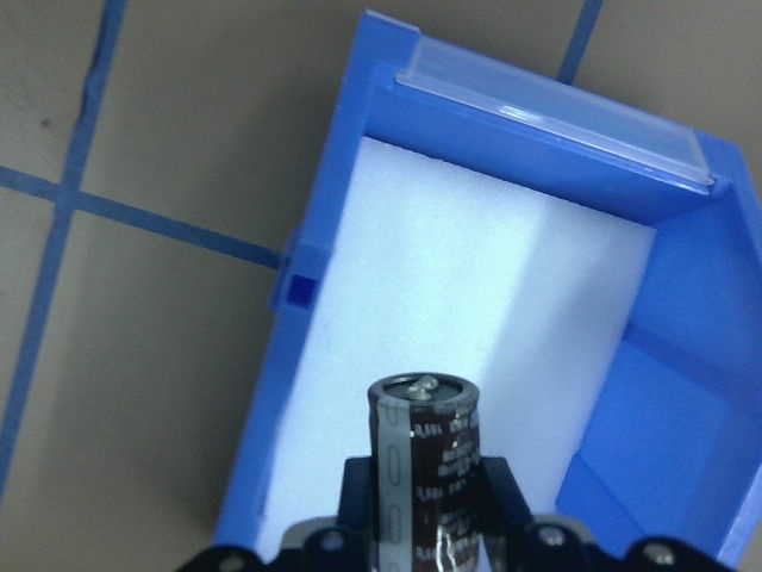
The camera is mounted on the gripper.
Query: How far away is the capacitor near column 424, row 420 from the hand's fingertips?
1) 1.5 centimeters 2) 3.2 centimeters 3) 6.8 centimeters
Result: 2) 3.2 centimeters
